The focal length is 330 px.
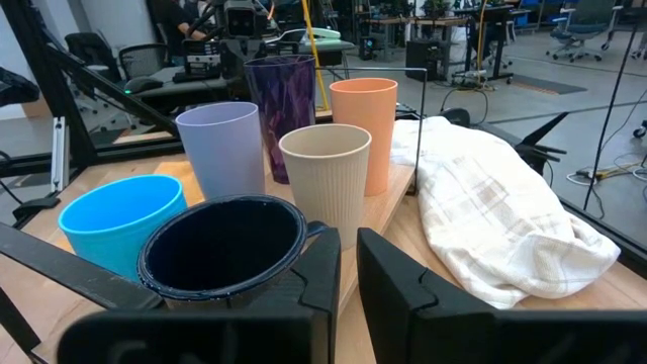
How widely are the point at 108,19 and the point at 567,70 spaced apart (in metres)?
6.073

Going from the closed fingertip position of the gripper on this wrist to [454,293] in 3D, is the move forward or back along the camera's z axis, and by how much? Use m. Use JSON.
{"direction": "back", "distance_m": 0.045}

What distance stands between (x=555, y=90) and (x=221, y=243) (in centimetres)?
458.0

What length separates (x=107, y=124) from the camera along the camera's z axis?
3314 millimetres

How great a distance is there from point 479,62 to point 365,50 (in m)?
1.864

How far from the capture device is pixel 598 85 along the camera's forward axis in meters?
3.798

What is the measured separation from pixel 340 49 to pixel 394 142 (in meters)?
0.675

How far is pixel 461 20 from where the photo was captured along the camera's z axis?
3643 mm

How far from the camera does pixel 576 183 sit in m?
2.162

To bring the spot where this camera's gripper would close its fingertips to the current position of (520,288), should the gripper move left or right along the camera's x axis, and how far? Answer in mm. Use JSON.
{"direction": "right", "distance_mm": 174}

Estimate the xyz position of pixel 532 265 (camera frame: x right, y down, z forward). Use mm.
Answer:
(195, 76, 298)

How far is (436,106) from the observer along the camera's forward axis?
3.363 meters

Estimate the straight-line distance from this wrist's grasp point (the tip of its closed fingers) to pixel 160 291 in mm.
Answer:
116

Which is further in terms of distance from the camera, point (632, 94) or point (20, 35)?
point (632, 94)

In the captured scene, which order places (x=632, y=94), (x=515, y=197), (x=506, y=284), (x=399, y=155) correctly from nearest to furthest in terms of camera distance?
(x=506, y=284)
(x=515, y=197)
(x=399, y=155)
(x=632, y=94)

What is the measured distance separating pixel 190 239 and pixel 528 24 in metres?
6.427

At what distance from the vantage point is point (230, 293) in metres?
0.165

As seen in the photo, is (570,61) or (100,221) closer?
(100,221)

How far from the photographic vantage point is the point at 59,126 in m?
0.624

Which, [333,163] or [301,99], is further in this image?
[301,99]

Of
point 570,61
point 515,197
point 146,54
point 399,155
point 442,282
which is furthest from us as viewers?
point 570,61

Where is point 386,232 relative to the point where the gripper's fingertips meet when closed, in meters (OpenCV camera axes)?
(0.071, 0.042, 0.297)

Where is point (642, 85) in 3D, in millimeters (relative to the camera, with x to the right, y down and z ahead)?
(3698, -1123, 3721)

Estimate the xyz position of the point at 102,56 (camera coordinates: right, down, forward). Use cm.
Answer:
(-218.4, -126.9, 322.6)

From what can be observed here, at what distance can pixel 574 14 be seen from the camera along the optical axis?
3883 millimetres

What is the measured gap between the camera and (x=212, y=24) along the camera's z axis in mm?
560

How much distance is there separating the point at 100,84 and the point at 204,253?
0.572 meters
